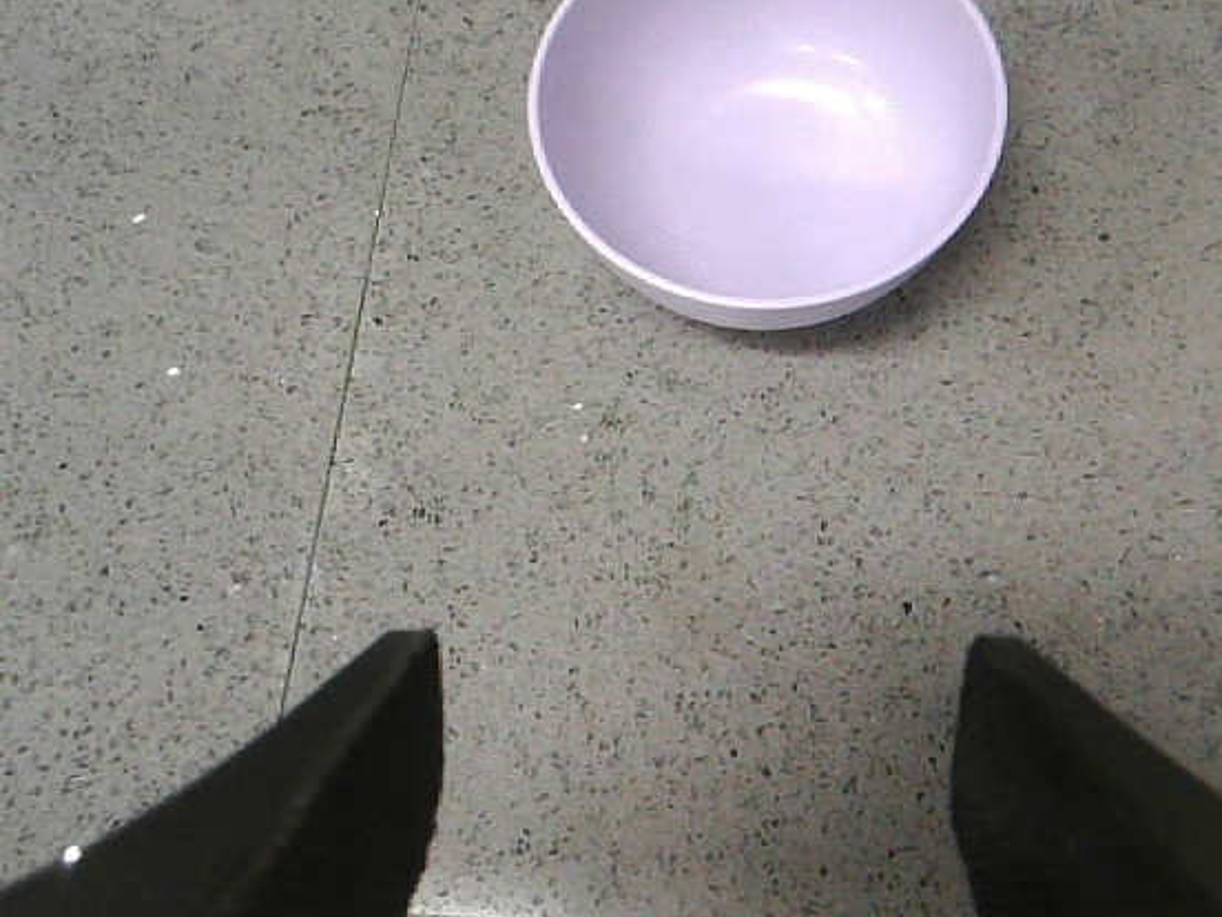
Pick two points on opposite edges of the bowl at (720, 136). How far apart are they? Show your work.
Physical span ≈ 13.0 cm
Opposite edges: (532, 136), (1003, 136)
Apparent span = 1003 - 532 = 471 px
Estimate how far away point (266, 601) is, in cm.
32.4
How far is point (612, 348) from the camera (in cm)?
34.7
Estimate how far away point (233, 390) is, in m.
0.347
